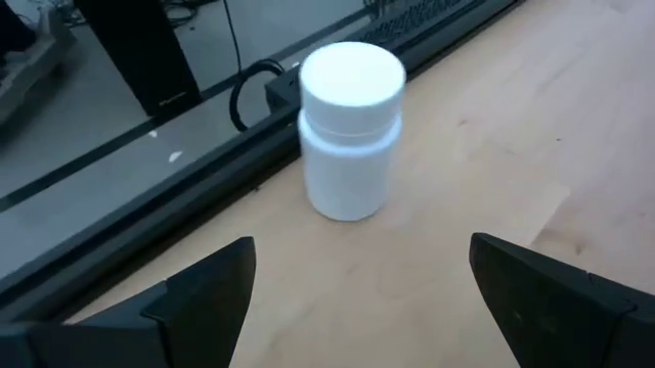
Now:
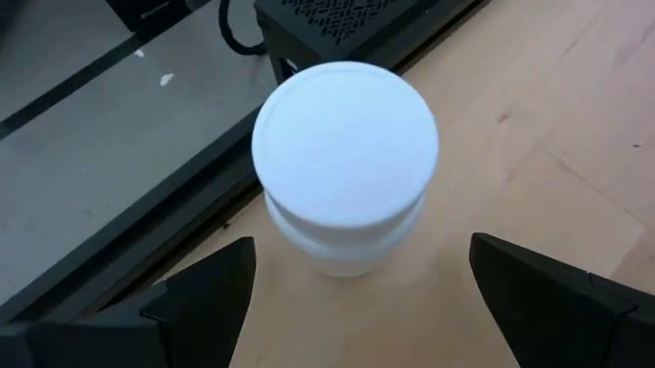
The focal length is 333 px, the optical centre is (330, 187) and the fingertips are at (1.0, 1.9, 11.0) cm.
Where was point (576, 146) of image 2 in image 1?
[516, 140]
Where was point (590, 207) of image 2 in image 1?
[528, 177]
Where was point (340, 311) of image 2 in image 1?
[338, 244]
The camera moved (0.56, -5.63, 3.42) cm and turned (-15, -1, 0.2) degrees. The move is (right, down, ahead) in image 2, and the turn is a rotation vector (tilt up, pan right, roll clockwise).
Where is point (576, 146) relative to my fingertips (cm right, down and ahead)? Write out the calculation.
Same point in image 1: (516, 140)
Lens distortion: small
With the camera's turn undone = (516, 140) rotated by (15, 1, -0.2) degrees = (538, 44)
Parallax in y = 44 - 146 = -102 px
Pixels from centre = 44 - 187 = -143 px
Depth = (focal length · move down - pixels from centre · move ahead) / parallax = (333 · (-5.63) - (-143) · 3.42) / (-102) = (-1874.79 - (-489.06)) / (-102) = -1385.73 / (-102) = 13.6 cm
Right of the camera = (x - centre x) · depth / focal length = (576 - 330) · 13.6 / 333 = 10.0 cm
Down from the camera = (y - centre y) · depth / focal length = (146 - 187) · 13.6 / 333 = -1.7 cm
Offset = (right, down, depth) - fingertips = (10.0, -1.7, 13.6) - (1.0, 1.9, 11.0) = (9.0, -3.6, 2.6) cm
Would closing now pinch that exact spot? no
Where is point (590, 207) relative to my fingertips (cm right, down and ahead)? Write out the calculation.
Same point in image 1: (528, 177)
Lens distortion: small
With the camera's turn undone = (528, 177) rotated by (15, 1, -0.2) degrees = (545, 86)
Parallax in y = 86 - 207 = -121 px
Pixels from centre = 86 - 187 = -101 px
Depth = (focal length · move down - pixels from centre · move ahead) / parallax = (333 · (-5.63) - (-101) · 3.42) / (-121) = (-1874.79 - (-345.42)) / (-121) = -1529.37 / (-121) = 12.6 cm
Right of the camera ≈ 10.0 cm
Down from the camera ≈ 0.8 cm
Offset = (right, down, depth) - fingertips = (10.0, 0.8, 12.6) - (1.0, 1.9, 11.0) = (9.0, -1.1, 1.6) cm
Would closing now pinch that exact spot? no
